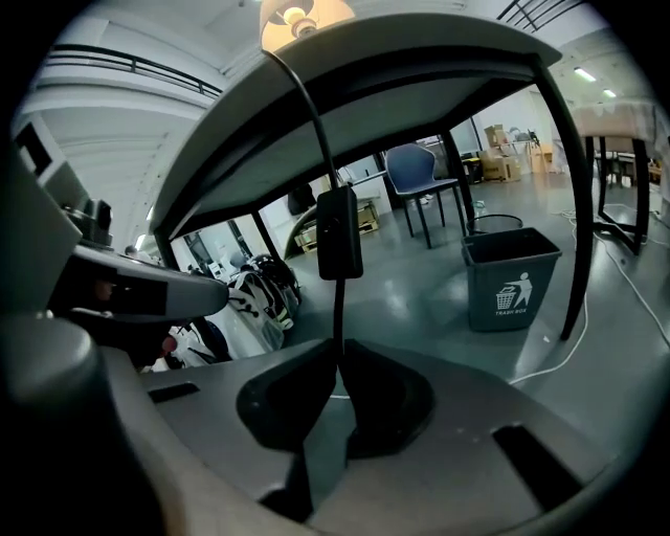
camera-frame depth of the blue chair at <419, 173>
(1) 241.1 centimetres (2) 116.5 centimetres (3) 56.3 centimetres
(2)
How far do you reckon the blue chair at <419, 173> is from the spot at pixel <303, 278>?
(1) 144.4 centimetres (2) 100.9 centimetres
(1)
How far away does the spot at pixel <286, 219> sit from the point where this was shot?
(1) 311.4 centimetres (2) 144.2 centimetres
(1)
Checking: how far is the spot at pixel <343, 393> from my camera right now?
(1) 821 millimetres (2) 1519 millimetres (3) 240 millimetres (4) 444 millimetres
(4)
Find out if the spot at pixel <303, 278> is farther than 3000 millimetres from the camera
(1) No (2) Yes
(1)
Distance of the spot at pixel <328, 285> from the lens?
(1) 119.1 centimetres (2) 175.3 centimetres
(1)
